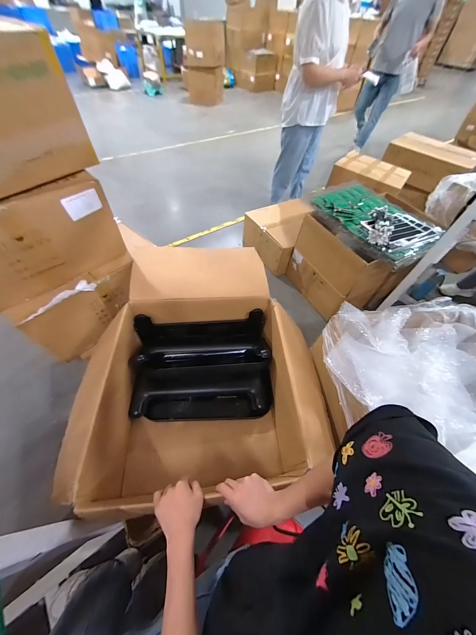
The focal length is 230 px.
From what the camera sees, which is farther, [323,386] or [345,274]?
[345,274]

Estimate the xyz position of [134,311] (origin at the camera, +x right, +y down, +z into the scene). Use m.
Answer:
(-0.372, -0.023, 0.819)

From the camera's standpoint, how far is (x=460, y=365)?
27.10 inches

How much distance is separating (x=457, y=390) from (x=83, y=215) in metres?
1.23

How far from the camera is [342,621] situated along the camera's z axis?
0.20 m

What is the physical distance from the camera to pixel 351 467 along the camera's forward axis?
0.924ft

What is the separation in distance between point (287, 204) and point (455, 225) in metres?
1.06

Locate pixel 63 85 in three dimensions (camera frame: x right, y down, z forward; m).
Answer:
(-0.443, -0.587, 0.581)

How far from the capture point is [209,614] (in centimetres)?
36.4

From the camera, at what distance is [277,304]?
851 millimetres

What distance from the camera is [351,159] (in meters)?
1.85

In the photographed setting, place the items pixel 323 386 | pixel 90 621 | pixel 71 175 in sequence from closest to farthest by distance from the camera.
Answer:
pixel 90 621
pixel 71 175
pixel 323 386

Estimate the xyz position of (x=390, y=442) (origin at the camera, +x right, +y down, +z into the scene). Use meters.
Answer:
(0.172, 0.141, 0.258)

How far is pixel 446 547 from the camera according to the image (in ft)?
0.49

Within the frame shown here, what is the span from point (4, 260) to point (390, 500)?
36.21 inches

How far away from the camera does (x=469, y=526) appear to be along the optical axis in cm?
15.2

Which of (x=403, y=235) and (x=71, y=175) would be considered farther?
(x=403, y=235)

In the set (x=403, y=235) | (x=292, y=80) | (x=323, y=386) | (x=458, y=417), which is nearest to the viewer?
(x=458, y=417)

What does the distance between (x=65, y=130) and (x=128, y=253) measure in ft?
1.26

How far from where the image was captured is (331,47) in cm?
120.8

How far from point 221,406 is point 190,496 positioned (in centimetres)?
41.9

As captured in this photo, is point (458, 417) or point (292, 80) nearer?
point (458, 417)

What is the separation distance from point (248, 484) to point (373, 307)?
1415mm
